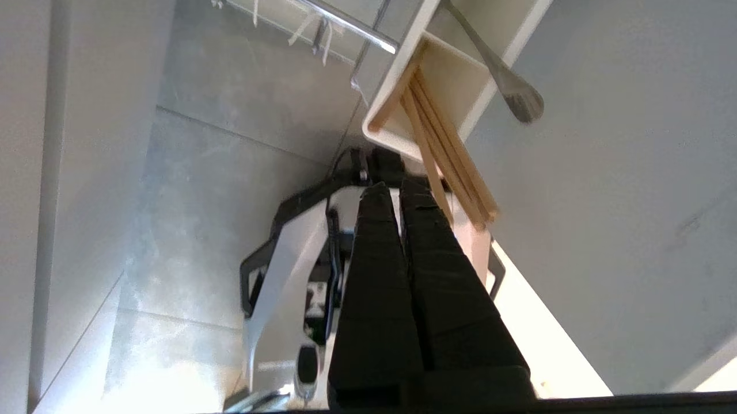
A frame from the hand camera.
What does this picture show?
A wrist or gripper camera view shows dark gripper fingers near a white container holding wooden sticks and a metal utensil, with a grey tiled surface behind.
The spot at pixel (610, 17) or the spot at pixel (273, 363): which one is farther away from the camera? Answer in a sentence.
Ranking the spot at pixel (610, 17) and the spot at pixel (273, 363) by depth, the farther comes out as the spot at pixel (273, 363).
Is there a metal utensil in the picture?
Yes, a metal utensil is sticking out of the white container.
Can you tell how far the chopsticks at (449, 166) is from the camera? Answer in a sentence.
The estimated depth of the chopsticks at (449, 166) from the camera is 26.1 cm.
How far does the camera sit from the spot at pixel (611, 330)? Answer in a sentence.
Looking through the camera, the spot at pixel (611, 330) is about 17.1 cm away.
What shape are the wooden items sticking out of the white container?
Long, thin sticks
